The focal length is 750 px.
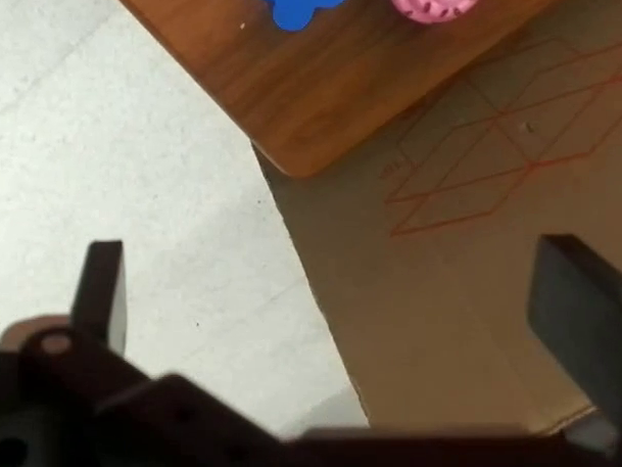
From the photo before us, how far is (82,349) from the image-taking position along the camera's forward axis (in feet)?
0.362

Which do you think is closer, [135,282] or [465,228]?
[465,228]

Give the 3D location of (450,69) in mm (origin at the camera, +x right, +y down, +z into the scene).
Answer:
(71, -85, 399)

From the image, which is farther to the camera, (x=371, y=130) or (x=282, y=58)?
(x=371, y=130)

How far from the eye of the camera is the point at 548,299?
16.5cm

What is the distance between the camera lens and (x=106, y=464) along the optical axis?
9.5 cm

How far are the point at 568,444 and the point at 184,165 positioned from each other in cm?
114.9

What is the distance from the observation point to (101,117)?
1.140m

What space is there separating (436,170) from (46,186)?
3.028 feet

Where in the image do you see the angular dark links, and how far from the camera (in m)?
(186,411), 0.092 m

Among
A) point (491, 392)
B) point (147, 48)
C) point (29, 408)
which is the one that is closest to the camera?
point (29, 408)

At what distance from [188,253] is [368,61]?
3.186ft

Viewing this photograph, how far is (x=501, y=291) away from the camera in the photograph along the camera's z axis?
35.7 cm

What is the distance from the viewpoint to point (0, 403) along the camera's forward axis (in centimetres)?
10.7

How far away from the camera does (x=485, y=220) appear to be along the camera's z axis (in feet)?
1.252

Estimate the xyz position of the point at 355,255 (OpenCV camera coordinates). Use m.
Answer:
(0.023, 0.012, 0.417)

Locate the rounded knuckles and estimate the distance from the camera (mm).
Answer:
(70,369), 106 mm

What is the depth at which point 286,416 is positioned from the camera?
5.269 feet

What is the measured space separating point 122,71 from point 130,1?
0.792 m
